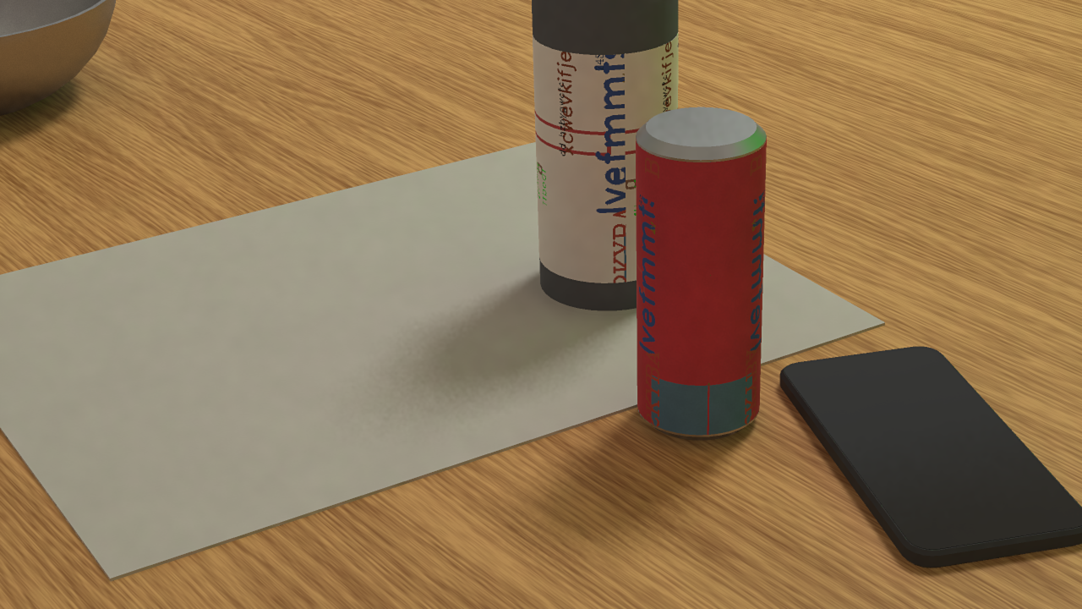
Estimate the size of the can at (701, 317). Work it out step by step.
Physical span ≈ 14.0 cm
Edge pixels: (701, 107), (701, 440)
Span in pixels = 440 - 107 = 333 px
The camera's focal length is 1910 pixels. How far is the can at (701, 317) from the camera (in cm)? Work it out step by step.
Depth = focal length * physical span / span in pixels = 1910 * 14.0 / 333 = 80.3 cm
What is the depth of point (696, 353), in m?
0.793
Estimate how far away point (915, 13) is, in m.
1.338
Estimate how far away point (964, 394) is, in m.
0.831
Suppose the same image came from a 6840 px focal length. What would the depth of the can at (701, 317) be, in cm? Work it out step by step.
Depth = focal length * physical span / span in pixels = 6840 * 14.0 / 333 = 287.6 cm
